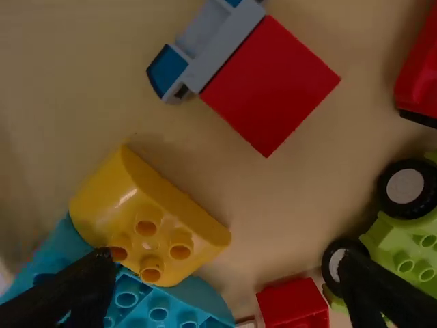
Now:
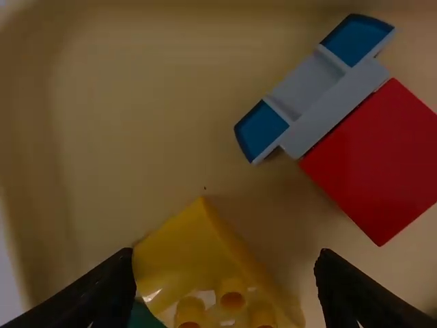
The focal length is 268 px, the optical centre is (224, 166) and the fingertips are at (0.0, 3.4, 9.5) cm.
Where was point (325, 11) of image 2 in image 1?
out of view
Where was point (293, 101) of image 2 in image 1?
[195, 43]
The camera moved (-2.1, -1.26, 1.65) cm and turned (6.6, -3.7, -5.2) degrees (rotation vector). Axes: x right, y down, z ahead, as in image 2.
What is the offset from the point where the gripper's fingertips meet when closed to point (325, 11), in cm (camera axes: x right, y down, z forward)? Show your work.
Match in image 1: out of view, so can't triangulate
Depth by eye ≈ 8.1 cm
Right of the camera = (x - centre x) × depth / focal length = (325 - 224) × 8.1 / 268 = 3.1 cm
Down from the camera = (y - centre y) × depth / focal length = (11 - 166) × 8.1 / 268 = -4.7 cm
Offset = (right, down, depth) - fingertips = (3.1, -4.7, 8.1) - (0.0, 3.4, 9.5) = (3.1, -8.1, -1.4) cm
Would closing now pinch that exact spot? no
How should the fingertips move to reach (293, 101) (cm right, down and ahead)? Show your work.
Match in image 1: (195, 43)
Lens distortion: small
Corrected for the turn = (195, 43) rotated by (-6.6, 3.7, 5.2) degrees = (223, 78)
Disparity in x = 223 - 293 = -70 px
Pixels from centre = 223 - 224 = -1 px
Depth = (focal length × move right - pixels from centre × move ahead) / disparity = (268 × (-2.1) - (-1) × 1.65) / (-70) = (-562.8 - (-1.65)) / (-70) = -561.15 / (-70) = 8.0 cm
Right of the camera = (x - centre x) × depth / focal length = (293 - 224) × 8.0 / 268 = 2.1 cm
Down from the camera = (y - centre y) × depth / focal length = (101 - 166) × 8.0 / 268 = -1.9 cm
Offset = (right, down, depth) - fingertips = (2.1, -1.9, 8.0) - (0.0, 3.4, 9.5) = (2.1, -5.3, -1.5) cm
Would closing now pinch that exact spot? no
